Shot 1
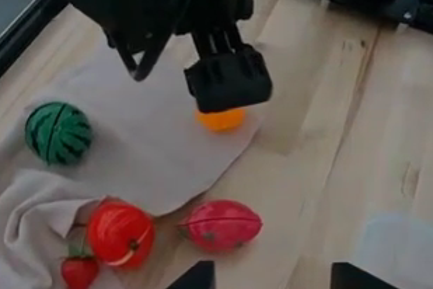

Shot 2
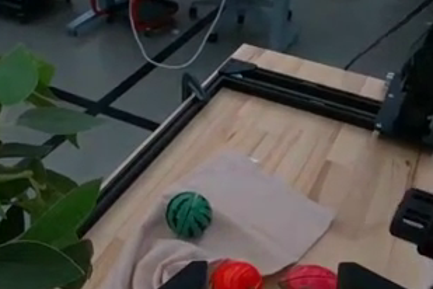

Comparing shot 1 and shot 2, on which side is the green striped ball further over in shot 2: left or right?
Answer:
Right
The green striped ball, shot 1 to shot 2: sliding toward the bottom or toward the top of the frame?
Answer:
Toward the bottom
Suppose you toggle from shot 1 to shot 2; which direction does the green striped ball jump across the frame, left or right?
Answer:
Right
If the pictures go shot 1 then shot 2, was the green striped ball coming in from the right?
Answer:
No
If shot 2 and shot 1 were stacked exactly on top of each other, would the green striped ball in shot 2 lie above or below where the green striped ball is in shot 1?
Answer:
Below
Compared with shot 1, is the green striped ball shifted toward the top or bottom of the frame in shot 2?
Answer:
Bottom
